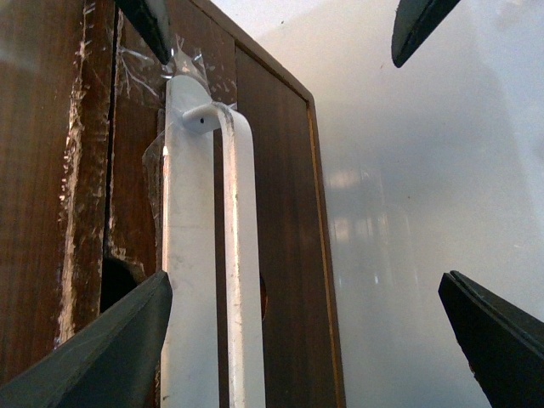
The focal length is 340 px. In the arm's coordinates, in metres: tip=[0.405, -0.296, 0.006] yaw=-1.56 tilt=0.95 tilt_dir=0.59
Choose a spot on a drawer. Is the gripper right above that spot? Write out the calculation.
Drawer: pixel (137, 152)
Where the gripper would land: (431, 285)
Offset right in the image ≈ -0.065 m
Offset up in the image ≈ 0.049 m
Image right, in the arm's axes = (cos(yaw), sin(yaw)) = (cos(-1.56), sin(-1.56)) = (0.011, -1.000)
Image up, in the arm's axes = (-sin(yaw), cos(yaw)) = (1.000, 0.011)
Move = offset right · image right + offset up · image up = -0.065 · (0.011, -1.000) + 0.049 · (1.000, 0.011) = (0.048, 0.066) m
New position = tip + move = (0.405, -0.296) + (0.048, 0.066) = (0.453, -0.230) m
Distance to move = √(0.048² + 0.066²) = 0.082 m
Lined up (within 0.02 m)? 0.082 ≥ 0.02, so no
